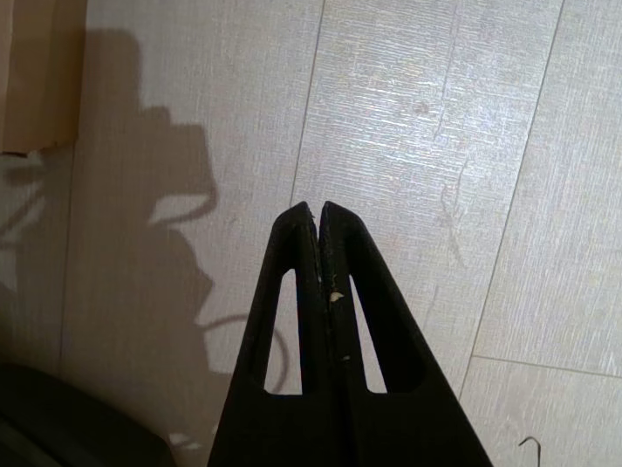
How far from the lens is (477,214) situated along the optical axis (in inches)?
20.49

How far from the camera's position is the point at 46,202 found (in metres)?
0.498

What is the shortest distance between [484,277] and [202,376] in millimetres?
289

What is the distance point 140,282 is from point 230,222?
10.6cm

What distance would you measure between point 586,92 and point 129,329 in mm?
466

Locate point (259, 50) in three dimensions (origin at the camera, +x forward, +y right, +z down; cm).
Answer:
(47.6, -4.5, -15.5)

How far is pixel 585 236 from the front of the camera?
53.1 centimetres

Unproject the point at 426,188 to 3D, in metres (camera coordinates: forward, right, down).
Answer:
(0.512, 0.102, -0.040)

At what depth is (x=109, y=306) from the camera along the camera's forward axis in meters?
0.527

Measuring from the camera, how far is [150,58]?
472 millimetres

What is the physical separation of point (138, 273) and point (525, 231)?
361 millimetres

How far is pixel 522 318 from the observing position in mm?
549

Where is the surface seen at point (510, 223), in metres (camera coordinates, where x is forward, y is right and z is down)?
(0.524, 0.181, -0.009)

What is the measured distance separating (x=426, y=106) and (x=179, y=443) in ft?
1.342

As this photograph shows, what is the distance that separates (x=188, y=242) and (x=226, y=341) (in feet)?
0.349

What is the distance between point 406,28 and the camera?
0.477m

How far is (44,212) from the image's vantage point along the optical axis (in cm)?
50.0

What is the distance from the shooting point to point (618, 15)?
0.481 meters
